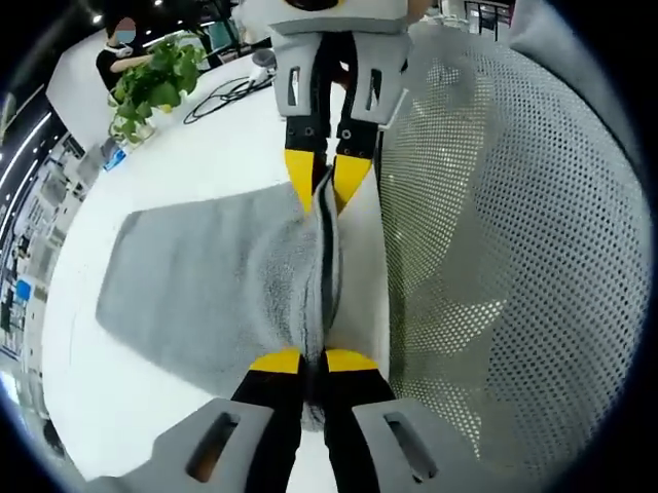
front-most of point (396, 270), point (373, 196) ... point (396, 270)
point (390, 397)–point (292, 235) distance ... 13.4 centimeters
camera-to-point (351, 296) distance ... 16.3 centimeters
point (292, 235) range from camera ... 17.0 centimeters
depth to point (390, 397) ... 6.2 centimeters
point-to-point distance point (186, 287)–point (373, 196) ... 20.0 centimeters
